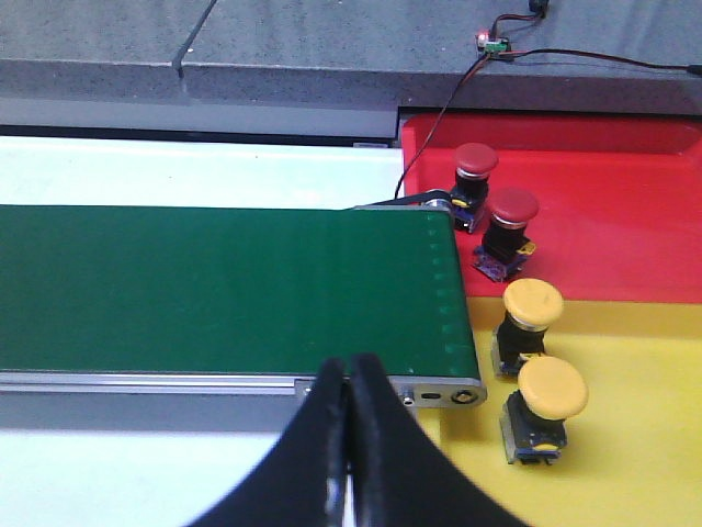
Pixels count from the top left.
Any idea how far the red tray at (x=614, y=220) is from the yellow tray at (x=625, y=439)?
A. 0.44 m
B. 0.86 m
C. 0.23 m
C
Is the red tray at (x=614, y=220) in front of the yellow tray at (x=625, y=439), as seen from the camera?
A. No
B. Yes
A
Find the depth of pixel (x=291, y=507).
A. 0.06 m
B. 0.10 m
A
